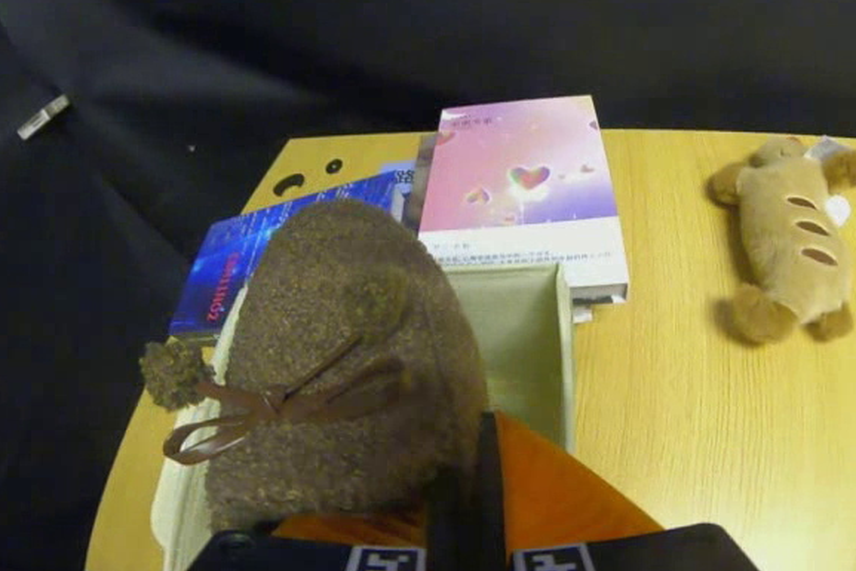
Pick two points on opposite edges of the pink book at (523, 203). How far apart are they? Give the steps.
Actual size ≈ 15.9 cm
Edge pixels: (421, 212), (615, 196)
Size in the image = √((615 − 421)² + (212 − 196)²) = 195 px
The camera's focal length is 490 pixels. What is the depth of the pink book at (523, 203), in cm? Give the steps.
Distance from the camera = focal length × actual size ÷ size in the image = 490 × 15.9 ÷ 195 = 40.0 cm
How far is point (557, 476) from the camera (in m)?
0.103
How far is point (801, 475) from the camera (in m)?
0.260
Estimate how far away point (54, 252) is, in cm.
61.5
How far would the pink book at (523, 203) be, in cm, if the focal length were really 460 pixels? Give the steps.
Distance from the camera = focal length × actual size ÷ size in the image = 460 × 15.9 ÷ 195 = 37.5 cm
